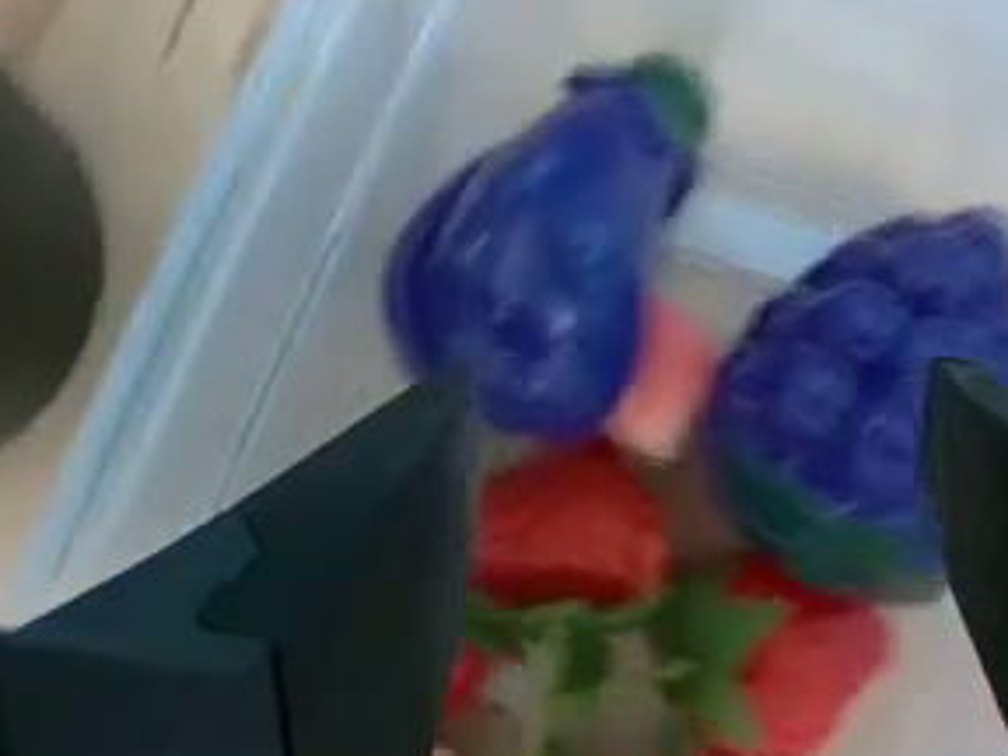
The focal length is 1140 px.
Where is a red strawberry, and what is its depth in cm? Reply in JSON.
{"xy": [572, 547], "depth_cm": 16.5}
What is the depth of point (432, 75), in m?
0.216
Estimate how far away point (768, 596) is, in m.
0.164
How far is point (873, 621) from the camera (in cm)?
16.7
